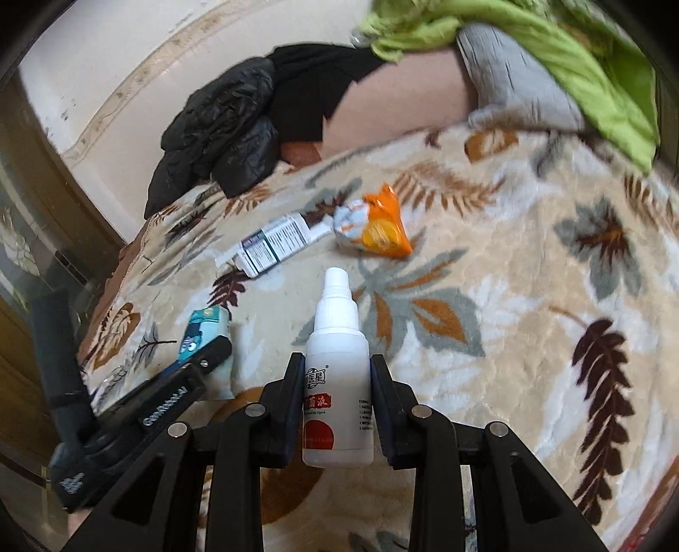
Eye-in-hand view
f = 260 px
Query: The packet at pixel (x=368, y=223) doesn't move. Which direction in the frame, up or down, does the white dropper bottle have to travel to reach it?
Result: Up
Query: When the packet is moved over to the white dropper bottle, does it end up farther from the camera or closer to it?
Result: Closer
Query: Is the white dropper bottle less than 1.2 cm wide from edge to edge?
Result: No
